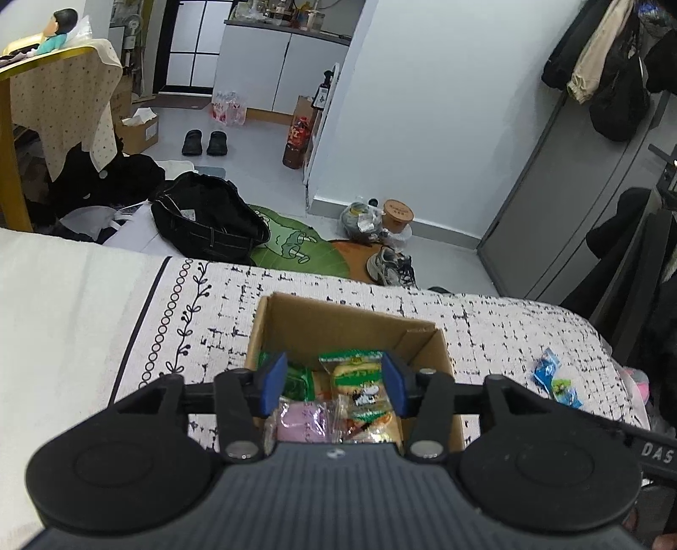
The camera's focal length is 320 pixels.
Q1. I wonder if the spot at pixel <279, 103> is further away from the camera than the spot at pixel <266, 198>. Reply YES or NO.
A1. YES

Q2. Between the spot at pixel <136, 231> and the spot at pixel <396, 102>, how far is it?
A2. 102.9 centimeters

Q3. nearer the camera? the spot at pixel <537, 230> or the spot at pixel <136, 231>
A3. The spot at pixel <136, 231>

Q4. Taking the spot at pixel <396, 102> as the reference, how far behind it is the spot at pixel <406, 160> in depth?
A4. 18.1 centimeters

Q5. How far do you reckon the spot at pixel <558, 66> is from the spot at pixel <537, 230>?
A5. 73.6 centimeters

